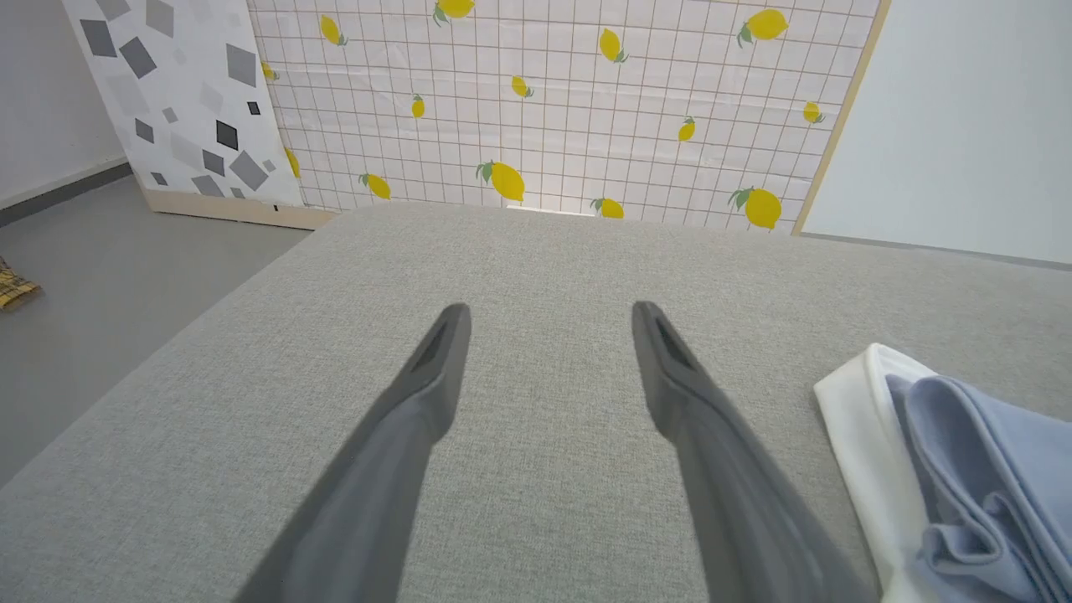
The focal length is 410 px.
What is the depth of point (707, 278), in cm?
35.8
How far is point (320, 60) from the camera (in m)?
0.92
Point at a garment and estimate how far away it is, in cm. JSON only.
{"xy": [963, 452], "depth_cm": 16.4}
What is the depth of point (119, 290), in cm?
99.2
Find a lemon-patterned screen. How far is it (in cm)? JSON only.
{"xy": [543, 101], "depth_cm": 89.1}
